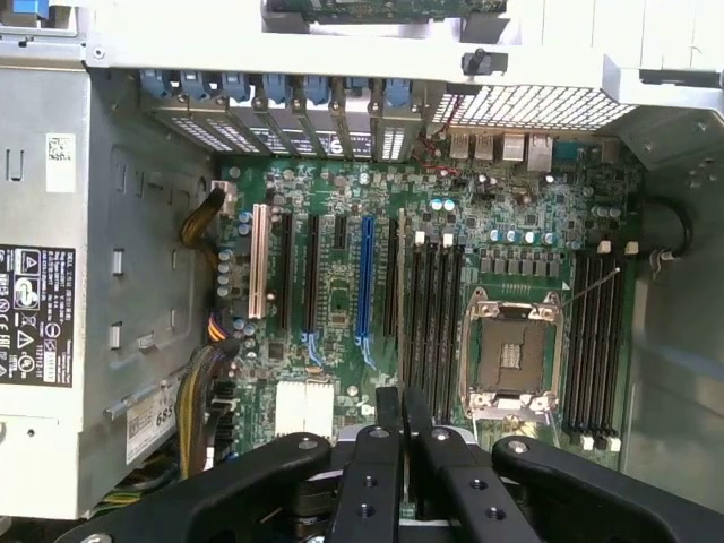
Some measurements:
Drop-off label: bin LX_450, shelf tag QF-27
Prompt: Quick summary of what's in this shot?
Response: A black gripper reaches into an open desktop or workstation case, over a green board with expansion slots, memory slots and a CPU socket.

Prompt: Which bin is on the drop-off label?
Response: Bin LX_450

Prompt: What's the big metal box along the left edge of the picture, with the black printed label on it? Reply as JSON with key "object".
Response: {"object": "power supply unit"}

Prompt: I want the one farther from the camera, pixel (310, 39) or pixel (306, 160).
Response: Pixel (306, 160).

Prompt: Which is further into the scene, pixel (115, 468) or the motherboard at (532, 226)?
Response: The motherboard at (532, 226).

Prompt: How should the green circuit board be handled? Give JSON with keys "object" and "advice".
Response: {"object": "green circuit board", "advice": "Disconnect power and ground yourself first, hold it by the edges, and avoid touching or pressing on the components."}

